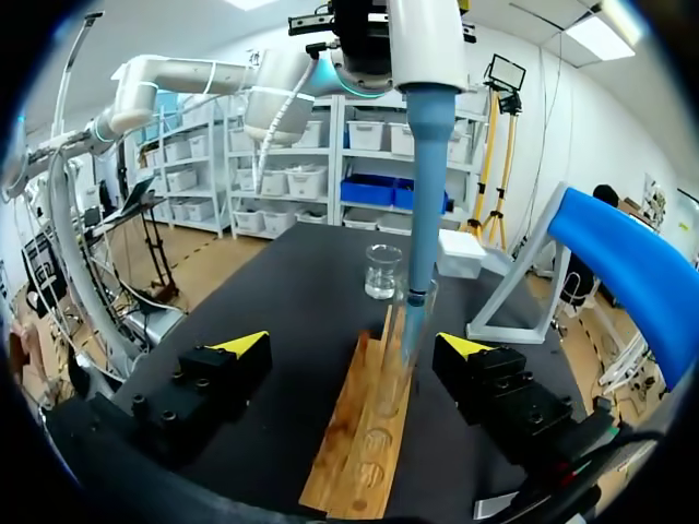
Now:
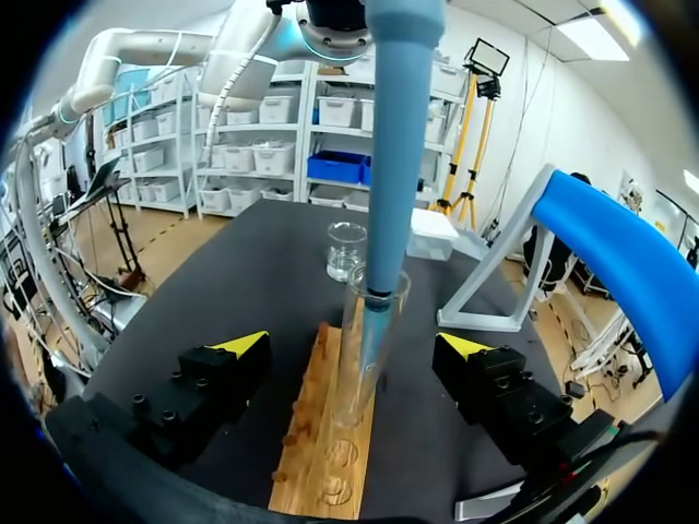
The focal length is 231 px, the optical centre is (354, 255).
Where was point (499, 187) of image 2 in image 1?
[527, 203]
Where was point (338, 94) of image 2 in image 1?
[366, 118]
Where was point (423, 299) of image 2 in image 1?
[453, 315]
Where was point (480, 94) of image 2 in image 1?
[502, 110]
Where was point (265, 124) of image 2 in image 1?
[298, 149]
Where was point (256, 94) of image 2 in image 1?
[298, 128]
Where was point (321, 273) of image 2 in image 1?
[360, 292]
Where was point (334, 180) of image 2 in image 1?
[367, 203]
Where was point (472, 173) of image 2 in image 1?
[500, 191]
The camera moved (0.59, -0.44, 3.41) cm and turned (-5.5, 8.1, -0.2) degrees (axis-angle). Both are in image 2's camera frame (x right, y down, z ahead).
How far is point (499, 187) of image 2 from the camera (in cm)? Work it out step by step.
In image 1: (527, 203)
Lens distortion: too large to triangulate
Estimated depth ≈ 204.3 cm
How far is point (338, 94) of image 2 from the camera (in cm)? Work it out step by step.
In image 1: (366, 118)
Lens distortion: too large to triangulate
Estimated depth ≈ 172.8 cm
